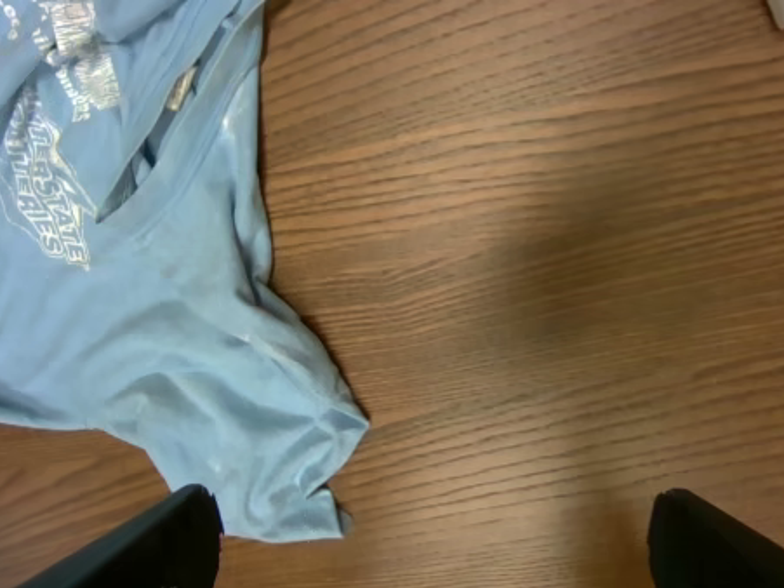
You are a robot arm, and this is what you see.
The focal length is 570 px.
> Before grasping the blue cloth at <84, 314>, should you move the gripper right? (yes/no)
No.
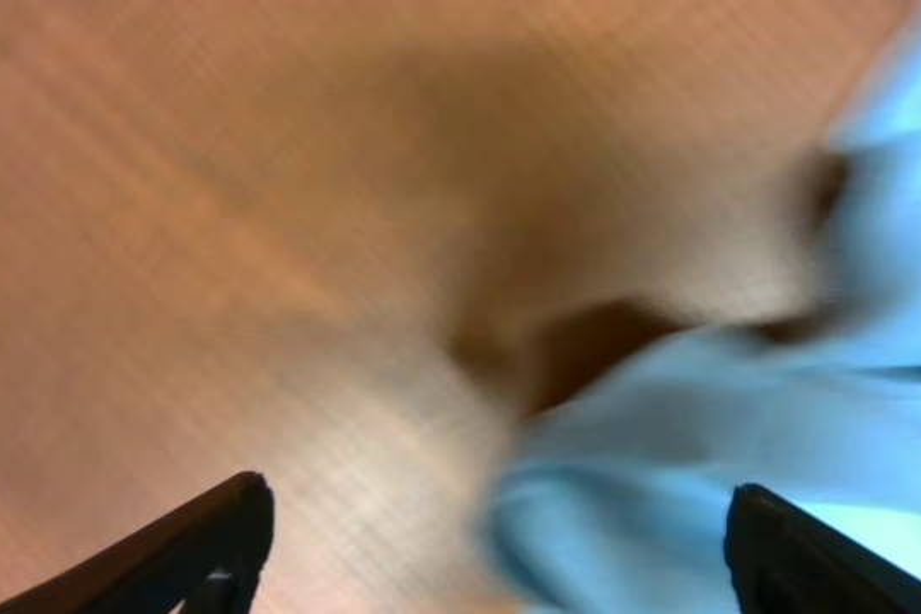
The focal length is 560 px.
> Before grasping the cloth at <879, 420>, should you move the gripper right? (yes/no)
Yes.
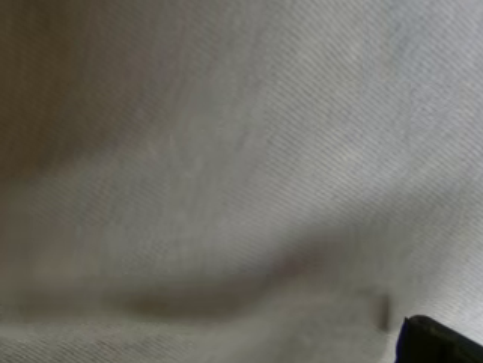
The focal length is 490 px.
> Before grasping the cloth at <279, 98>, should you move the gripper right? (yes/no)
Yes.
